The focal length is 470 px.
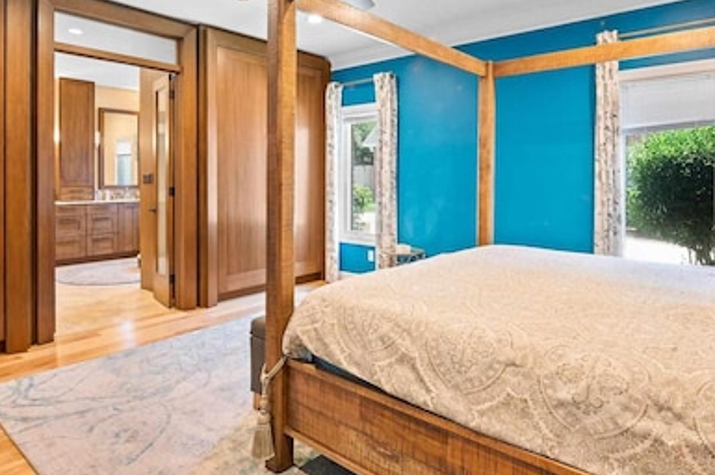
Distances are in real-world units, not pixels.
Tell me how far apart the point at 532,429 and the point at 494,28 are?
366 cm

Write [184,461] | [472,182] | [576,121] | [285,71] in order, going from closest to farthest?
[285,71]
[184,461]
[576,121]
[472,182]

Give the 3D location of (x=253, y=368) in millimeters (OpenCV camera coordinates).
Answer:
(-540, 656, 2538)

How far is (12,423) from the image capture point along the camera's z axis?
8.15 feet

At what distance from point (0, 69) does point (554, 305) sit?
369cm

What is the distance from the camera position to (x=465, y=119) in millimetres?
4390

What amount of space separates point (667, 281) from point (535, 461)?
1.30m

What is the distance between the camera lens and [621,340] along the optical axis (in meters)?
1.40

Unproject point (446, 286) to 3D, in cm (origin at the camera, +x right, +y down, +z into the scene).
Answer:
(37, 19, 202)

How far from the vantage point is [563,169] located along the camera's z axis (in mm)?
3766

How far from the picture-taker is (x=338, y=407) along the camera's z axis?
186cm

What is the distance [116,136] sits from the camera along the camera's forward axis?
7.32 m

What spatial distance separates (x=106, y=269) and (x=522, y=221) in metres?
5.24

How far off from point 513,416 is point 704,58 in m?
3.13

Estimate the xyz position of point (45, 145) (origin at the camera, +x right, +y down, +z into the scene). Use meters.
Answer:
(-2.28, -0.69, 3.36)

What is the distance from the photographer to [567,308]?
1.72 meters

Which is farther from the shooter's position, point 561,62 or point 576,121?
point 576,121

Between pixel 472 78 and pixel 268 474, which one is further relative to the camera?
pixel 472 78

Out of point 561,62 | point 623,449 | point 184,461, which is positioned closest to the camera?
point 623,449

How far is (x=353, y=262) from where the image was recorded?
5.58 meters

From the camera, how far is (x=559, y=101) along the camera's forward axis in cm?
371

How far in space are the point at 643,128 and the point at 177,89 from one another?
394 centimetres
